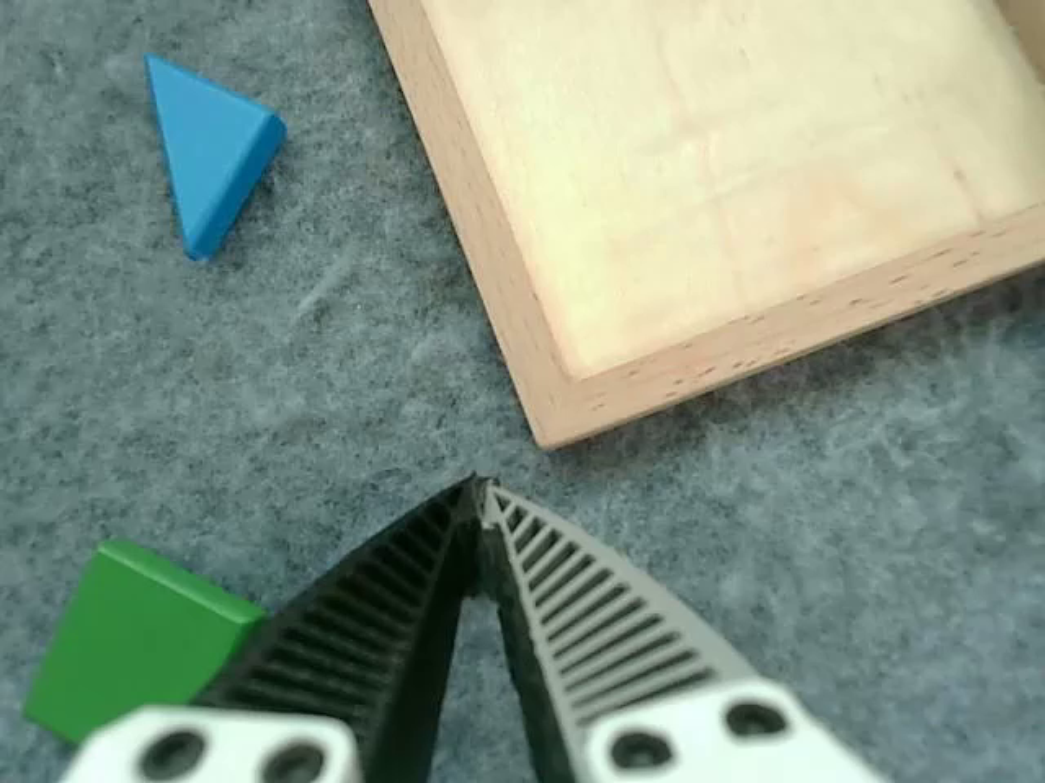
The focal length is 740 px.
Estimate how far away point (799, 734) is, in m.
0.069
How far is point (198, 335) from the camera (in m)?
0.153
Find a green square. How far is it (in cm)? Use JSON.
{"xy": [133, 641], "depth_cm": 13.2}
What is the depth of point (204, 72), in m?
0.163
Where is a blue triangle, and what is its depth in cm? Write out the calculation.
Position in the image: (209, 147)
Opposite edges: (165, 159), (285, 133)
Size in the image = √((285 − 165)² + (159 − 133)²) = 123 px
Real size ≈ 2.4 cm
Distance = focal length × real size ÷ size in the image = 740 × 2.4 ÷ 123 = 14.4 cm
